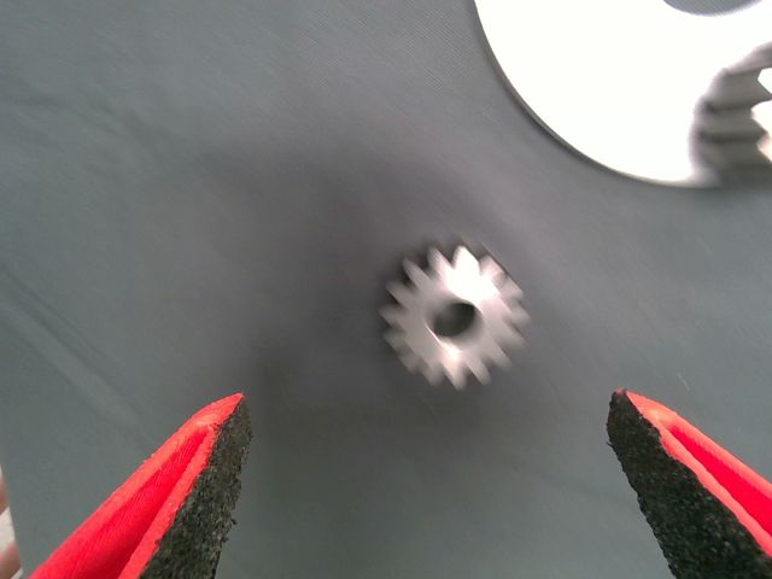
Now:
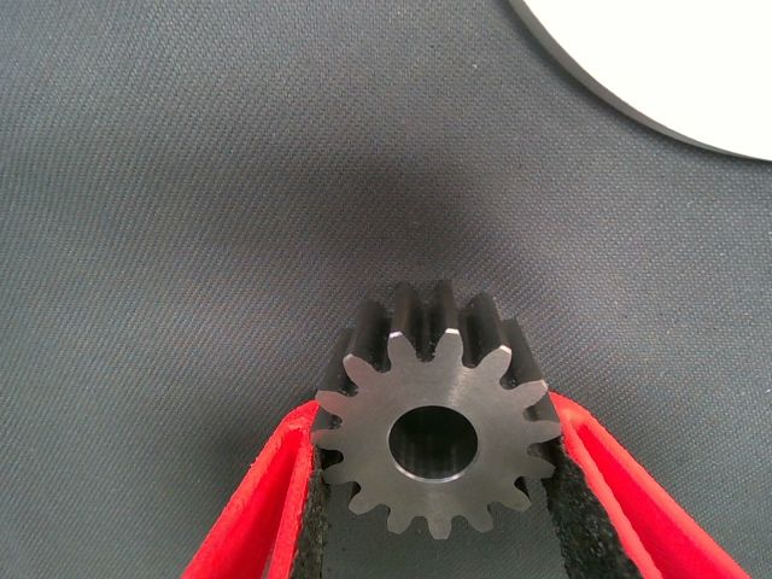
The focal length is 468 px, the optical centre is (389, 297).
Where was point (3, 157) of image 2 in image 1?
[194, 146]
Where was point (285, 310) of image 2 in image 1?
[358, 252]
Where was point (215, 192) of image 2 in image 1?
[324, 175]
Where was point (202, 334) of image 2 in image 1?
[302, 265]
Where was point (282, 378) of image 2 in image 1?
[351, 296]
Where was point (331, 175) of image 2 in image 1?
[395, 170]
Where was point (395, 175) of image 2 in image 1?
[433, 172]
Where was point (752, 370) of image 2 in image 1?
[636, 303]
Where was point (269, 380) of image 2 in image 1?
[342, 298]
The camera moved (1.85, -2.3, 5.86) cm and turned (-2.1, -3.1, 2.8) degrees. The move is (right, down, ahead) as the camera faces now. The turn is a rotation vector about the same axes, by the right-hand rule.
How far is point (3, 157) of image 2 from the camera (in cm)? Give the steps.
Same point in image 1: (194, 146)
Lens distortion: small
With the camera's turn undone = (194, 146) rotated by (2.1, 3.1, -2.8) degrees = (214, 139)
Parallax in x = 214 - 3 = 211 px
Pixels from centre = 214 - 389 = -175 px
Depth = (focal length · move right - pixels from centre · move ahead) / parallax = (468 · 1.85 - (-175) · 5.86) / 211 = (865.8 - (-1025.5)) / 211 = 1891.3 / 211 = 9.0 cm
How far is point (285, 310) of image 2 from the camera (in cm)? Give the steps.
Same point in image 1: (358, 252)
Lens distortion: small
With the camera's turn undone = (358, 252) rotated by (2.1, 3.1, -2.8) degrees = (381, 236)
Parallax in x = 381 - 285 = 96 px
Pixels from centre = 381 - 389 = -8 px
Depth = (focal length · move right - pixels from centre · move ahead) / parallax = (468 · 1.85 - (-8) · 5.86) / 96 = (865.8 - (-46.88)) / 96 = 912.68 / 96 = 9.5 cm
